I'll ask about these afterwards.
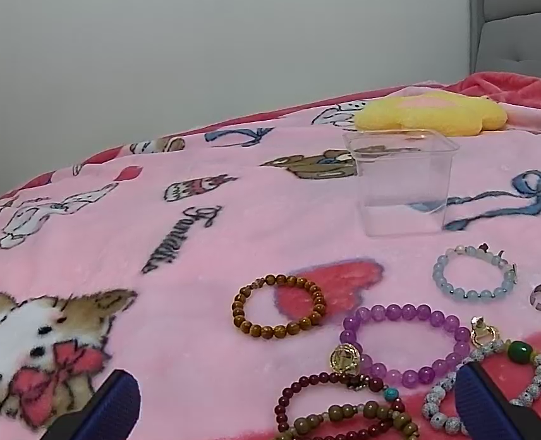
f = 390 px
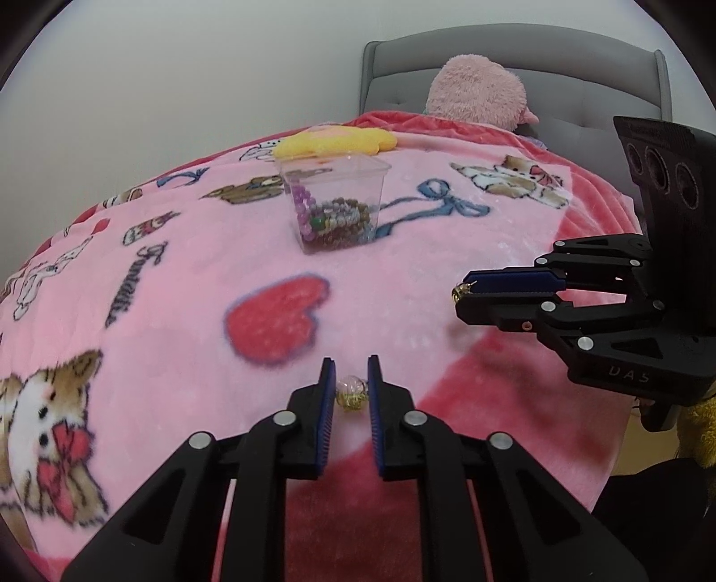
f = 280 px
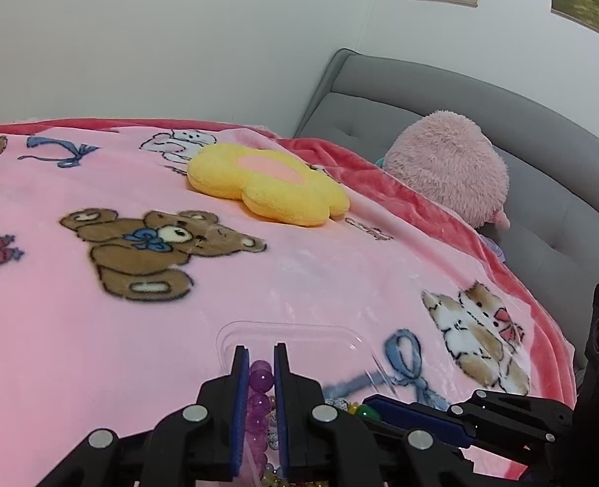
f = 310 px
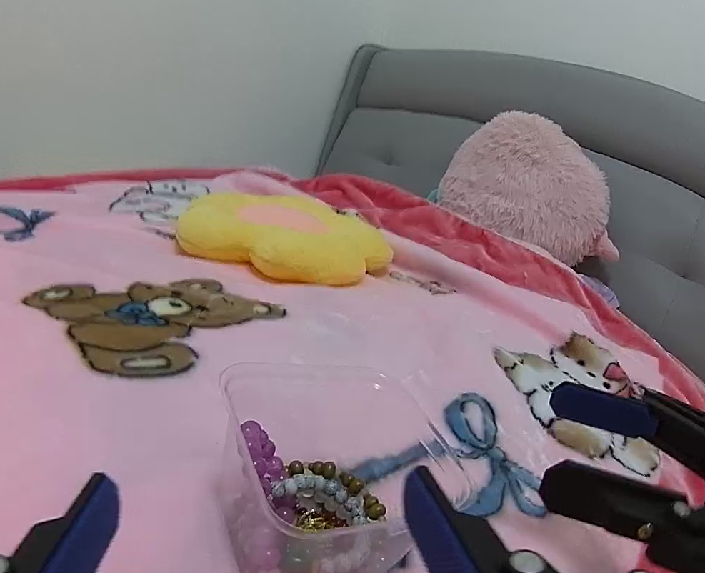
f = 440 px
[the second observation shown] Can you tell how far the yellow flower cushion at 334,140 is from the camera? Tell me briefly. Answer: I'd say 543mm.
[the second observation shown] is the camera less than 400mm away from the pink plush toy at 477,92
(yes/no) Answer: No.
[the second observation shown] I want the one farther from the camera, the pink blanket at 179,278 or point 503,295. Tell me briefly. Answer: I think the pink blanket at 179,278.
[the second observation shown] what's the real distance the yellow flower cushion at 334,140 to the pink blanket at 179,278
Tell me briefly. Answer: Estimated: 482mm.
